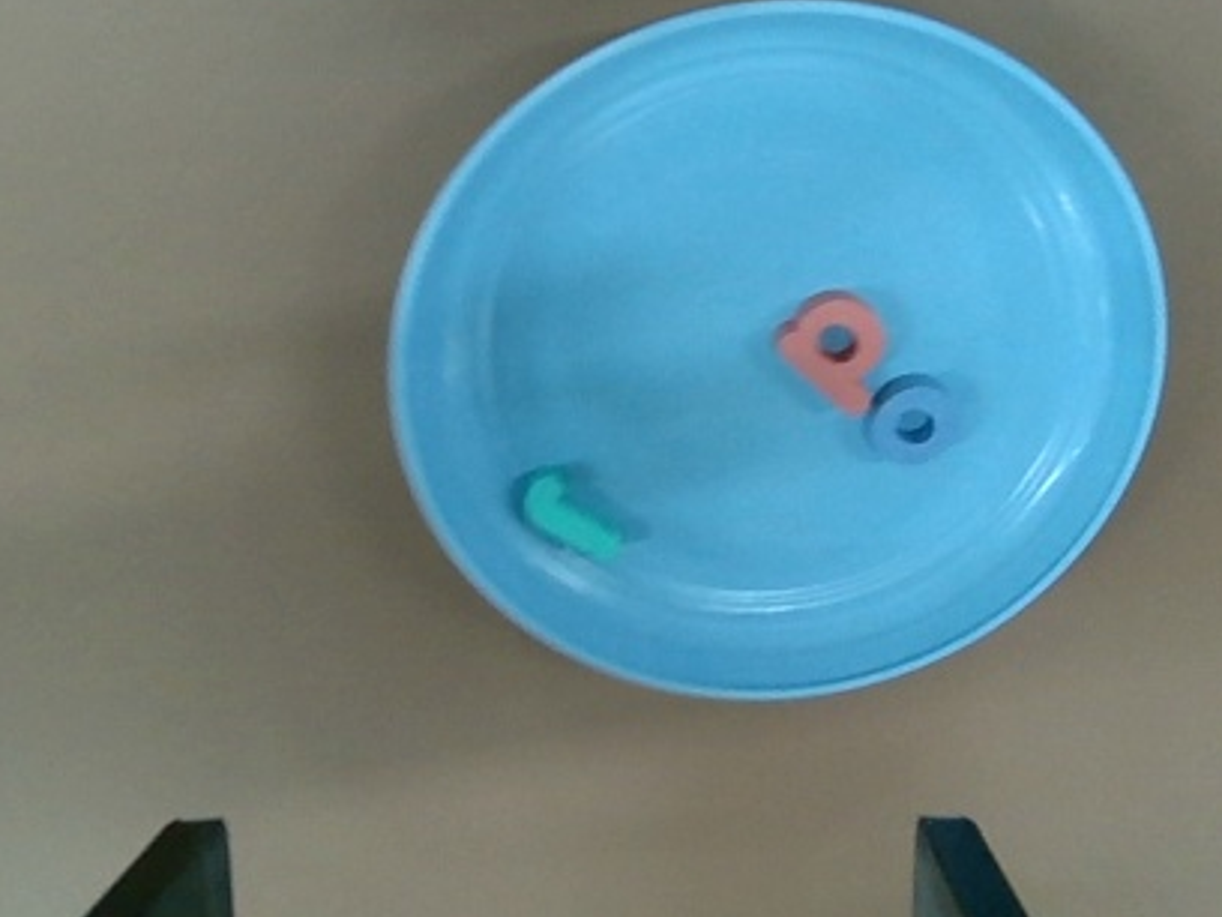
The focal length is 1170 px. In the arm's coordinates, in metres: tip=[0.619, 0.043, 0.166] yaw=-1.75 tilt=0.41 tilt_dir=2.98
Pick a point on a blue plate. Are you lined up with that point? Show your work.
Blue plate: pixel (651, 480)
Going straight down, the gripper lands at: (603, 336)
Offset right in the image ≈ 0.012 m
Offset up in the image ≈ -0.046 m
Image right, in the arm's axes = (cos(yaw), sin(yaw)) = (cos(-1.75), sin(-1.75)) = (-0.178, -0.984)
Image up, in the arm's axes = (-sin(yaw), cos(yaw)) = (0.984, -0.178)
Move = offset right × image right + offset up × image up = 0.012 × (-0.178, -0.984) + (-0.046) × (0.984, -0.178) = (-0.047, -0.004) m
Goal = tip + move = (0.619, 0.043) + (-0.047, -0.004) = (0.572, 0.039) m
Length of the move = √((-0.047)² + (-0.004)²) = 0.047 m
Lined up (within 0.02 m)? 0.047 ≥ 0.02, so no
